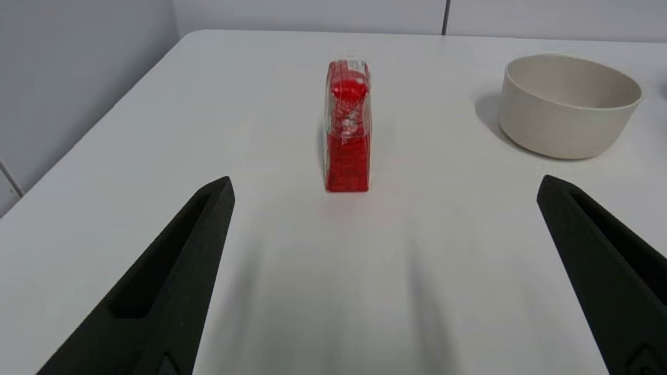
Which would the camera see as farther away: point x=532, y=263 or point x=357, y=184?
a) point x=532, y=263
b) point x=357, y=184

b) point x=357, y=184

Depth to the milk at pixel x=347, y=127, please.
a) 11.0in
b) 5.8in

a) 11.0in

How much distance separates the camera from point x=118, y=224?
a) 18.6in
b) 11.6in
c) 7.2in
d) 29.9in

b) 11.6in

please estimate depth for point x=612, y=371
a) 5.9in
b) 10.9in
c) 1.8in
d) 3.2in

d) 3.2in

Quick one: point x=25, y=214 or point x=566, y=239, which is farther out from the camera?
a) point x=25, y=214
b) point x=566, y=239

a) point x=25, y=214

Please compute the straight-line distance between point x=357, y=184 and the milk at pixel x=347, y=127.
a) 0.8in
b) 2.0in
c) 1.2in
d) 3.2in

b) 2.0in

